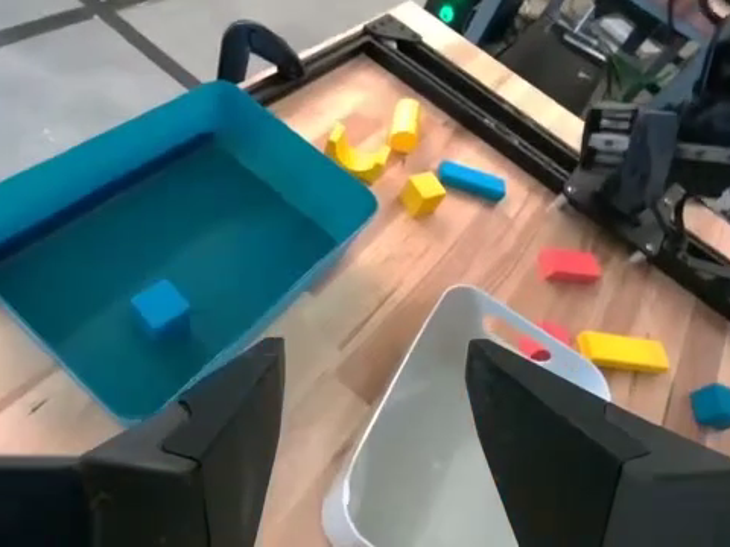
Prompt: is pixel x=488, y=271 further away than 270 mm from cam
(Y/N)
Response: Y

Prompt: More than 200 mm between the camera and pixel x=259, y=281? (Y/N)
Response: Y

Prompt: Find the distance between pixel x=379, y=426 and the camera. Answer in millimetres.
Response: 368 mm

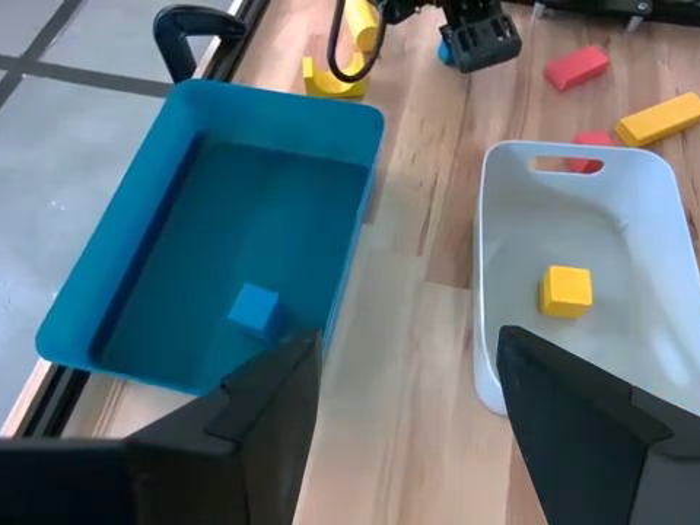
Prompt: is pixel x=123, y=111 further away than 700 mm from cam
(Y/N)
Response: Y

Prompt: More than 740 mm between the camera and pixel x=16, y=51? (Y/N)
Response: Y

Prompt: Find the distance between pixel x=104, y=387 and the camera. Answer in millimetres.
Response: 362 mm

